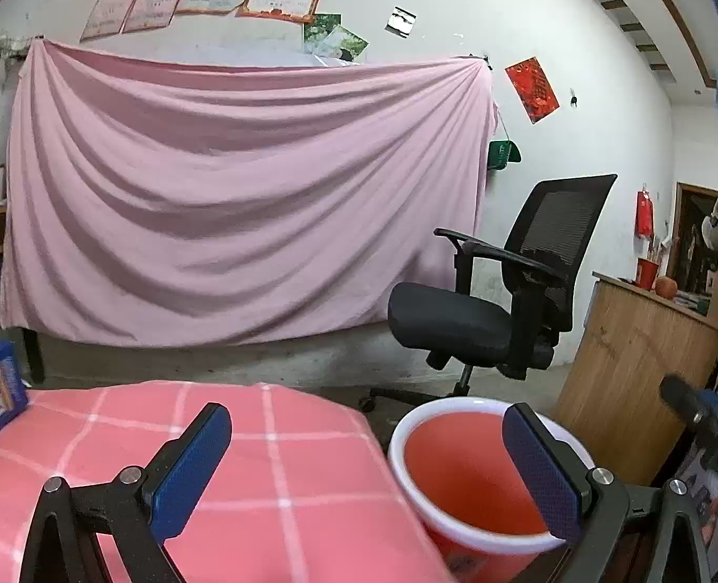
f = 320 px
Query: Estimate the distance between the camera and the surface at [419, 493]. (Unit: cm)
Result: 25.6
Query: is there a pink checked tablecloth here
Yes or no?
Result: yes
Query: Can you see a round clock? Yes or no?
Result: no
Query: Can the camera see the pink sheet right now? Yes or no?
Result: yes
